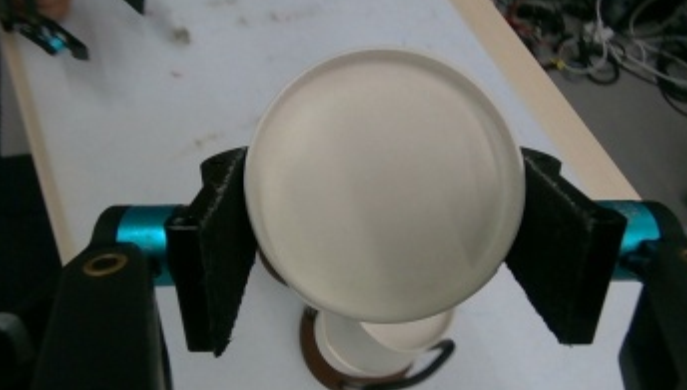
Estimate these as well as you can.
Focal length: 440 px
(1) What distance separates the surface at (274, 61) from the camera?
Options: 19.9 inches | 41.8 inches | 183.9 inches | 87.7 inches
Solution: 19.9 inches
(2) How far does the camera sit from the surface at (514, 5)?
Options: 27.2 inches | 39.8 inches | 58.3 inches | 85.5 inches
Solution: 58.3 inches
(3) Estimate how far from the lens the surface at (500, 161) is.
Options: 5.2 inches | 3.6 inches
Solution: 3.6 inches
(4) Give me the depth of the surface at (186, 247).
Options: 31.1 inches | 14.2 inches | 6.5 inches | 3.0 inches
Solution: 3.0 inches
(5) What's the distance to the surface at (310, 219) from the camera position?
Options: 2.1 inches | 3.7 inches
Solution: 3.7 inches
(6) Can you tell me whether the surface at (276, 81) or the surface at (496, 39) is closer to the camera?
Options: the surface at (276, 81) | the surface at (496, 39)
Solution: the surface at (276, 81)
